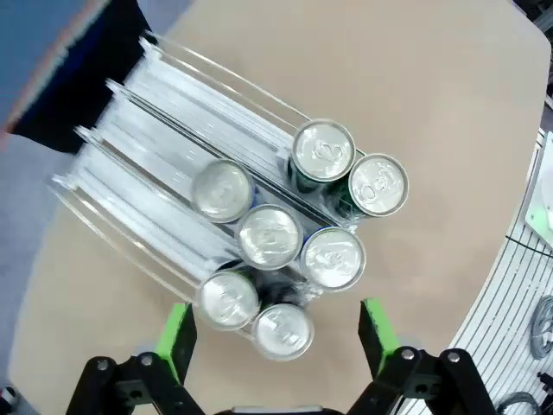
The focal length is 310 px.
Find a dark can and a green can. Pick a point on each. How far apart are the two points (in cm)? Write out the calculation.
Dark can: pixel (321, 159), depth ≈ 24.5 cm
Green can: pixel (373, 190), depth ≈ 24.2 cm
Gap in the image plane ≈ 4.9 cm
Depth gap = 24.5 − 24.2 = 0.3 cm
Distance = √(gap in the image plane² + depth gap²) = √(4.9² + 0.3²) = 4.9 cm
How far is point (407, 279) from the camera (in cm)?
38.0
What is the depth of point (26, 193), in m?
1.286
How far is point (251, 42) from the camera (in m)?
0.396
